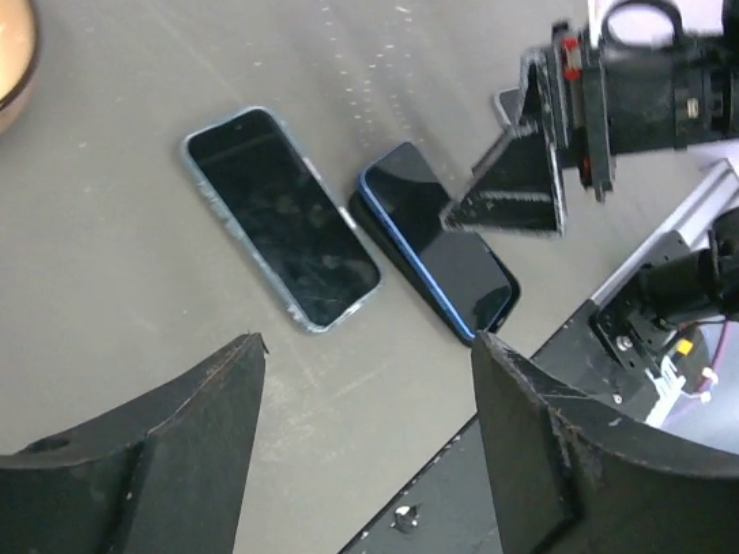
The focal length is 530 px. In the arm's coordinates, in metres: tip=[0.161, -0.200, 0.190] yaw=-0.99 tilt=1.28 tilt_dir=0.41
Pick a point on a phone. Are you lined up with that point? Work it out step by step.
Phone: at (260, 183)
Going straight down, the gripper lands at: (212, 413)
Error right in the picture ≈ 0.013 m
Error up in the picture ≈ 0.145 m
Picture right, in the arm's axes = (cos(yaw), sin(yaw)) = (cos(-0.99), sin(-0.99)) = (0.549, -0.836)
Picture up, in the arm's axes = (-sin(yaw), cos(yaw)) = (0.836, 0.549)
Move = error right × picture right + error up × picture up = 0.013 × (0.549, -0.836) + 0.145 × (0.836, 0.549) = (0.128, 0.069) m
Goal = tip + move = (0.161, -0.200) + (0.128, 0.069) = (0.289, -0.131) m
Distance to move = √(0.128² + 0.069²) = 0.145 m
Lined up (within 0.02 m)? 0.145 ≥ 0.02, so no
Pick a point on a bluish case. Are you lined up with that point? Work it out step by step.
Bluish case: at (206, 188)
Going straight down, the gripper lands at: (212, 413)
Error right in the picture ≈ -0.021 m
Error up in the picture ≈ 0.132 m
Picture right, in the arm's axes = (cos(yaw), sin(yaw)) = (cos(-0.99), sin(-0.99)) = (0.549, -0.836)
Picture up, in the arm's axes = (-sin(yaw), cos(yaw)) = (0.836, 0.549)
Move = error right × picture right + error up × picture up = -0.021 × (0.549, -0.836) + 0.132 × (0.836, 0.549) = (0.099, 0.090) m
Goal = tip + move = (0.161, -0.200) + (0.099, 0.090) = (0.260, -0.110) m
Distance to move = √(0.099² + 0.090²) = 0.134 m
Lined up (within 0.02 m)? 0.134 ≥ 0.02, so no
